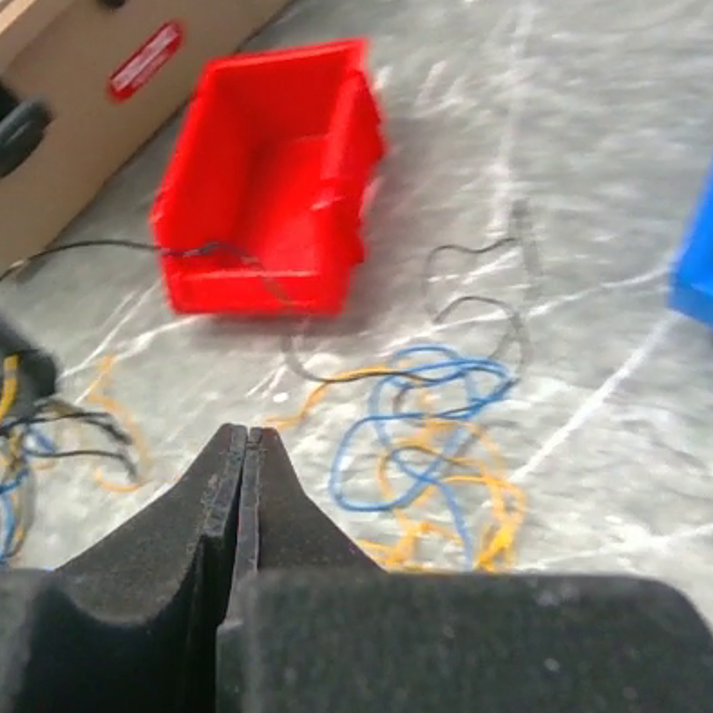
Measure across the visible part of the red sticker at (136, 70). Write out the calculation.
Real size ~ 8.0 cm
Endpoints: (110, 96), (182, 27)
Size in pixels = sqrt((182 - 110)**2 + (96 - 27)**2) = 100 px
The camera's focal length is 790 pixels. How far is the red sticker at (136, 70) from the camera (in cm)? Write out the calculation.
Distance = focal length * real size / size in pixels = 790 * 8.0 / 100 = 63.2 cm
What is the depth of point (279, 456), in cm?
12.1
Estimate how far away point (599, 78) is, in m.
0.525
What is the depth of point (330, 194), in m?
0.456
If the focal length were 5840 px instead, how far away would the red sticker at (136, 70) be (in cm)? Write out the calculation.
Distance = focal length * real size / size in pixels = 5840 * 8.0 / 100 = 467.2 cm
